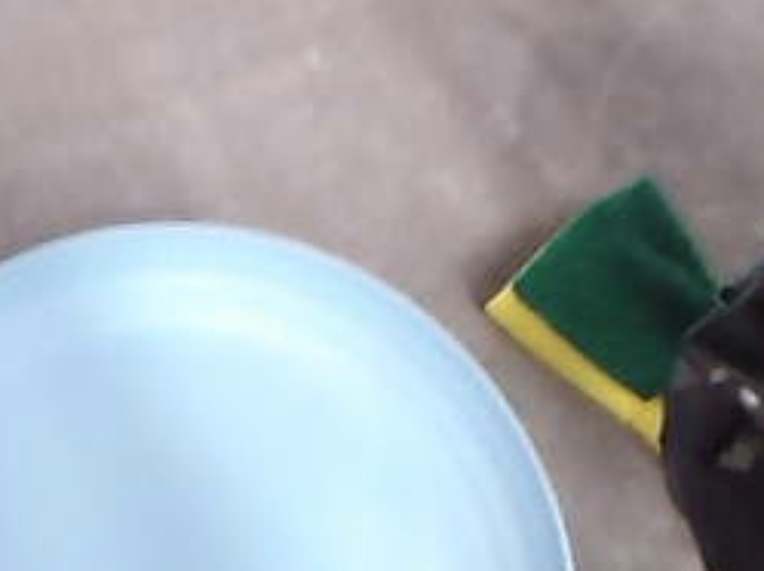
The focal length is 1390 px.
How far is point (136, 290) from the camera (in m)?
0.417
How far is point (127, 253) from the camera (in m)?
0.416
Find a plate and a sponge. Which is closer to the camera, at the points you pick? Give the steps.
Plate: at (185, 551), depth ≈ 38.2 cm
Sponge: at (615, 290), depth ≈ 42.7 cm
Compare the depths: 38.2 < 42.7
Closer to the camera: plate
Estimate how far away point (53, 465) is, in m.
0.391
